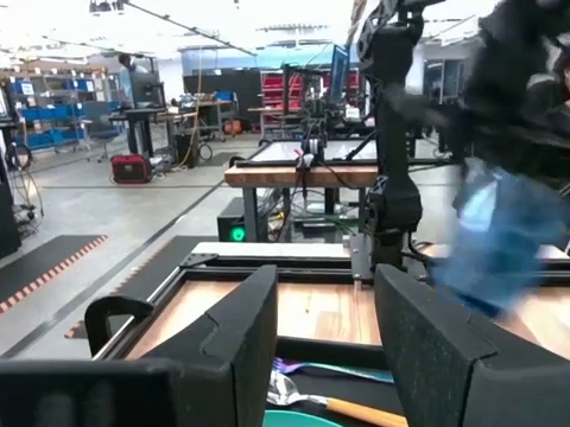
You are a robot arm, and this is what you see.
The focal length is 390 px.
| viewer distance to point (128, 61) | 533 cm |
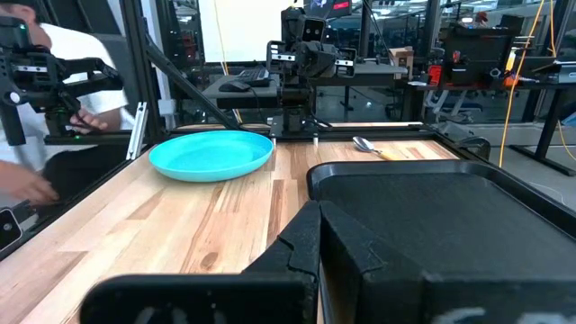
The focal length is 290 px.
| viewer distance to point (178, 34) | 339 cm |
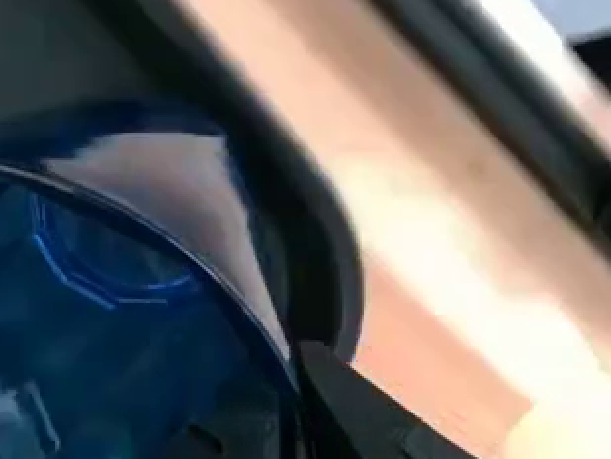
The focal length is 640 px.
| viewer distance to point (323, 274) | 23 cm |
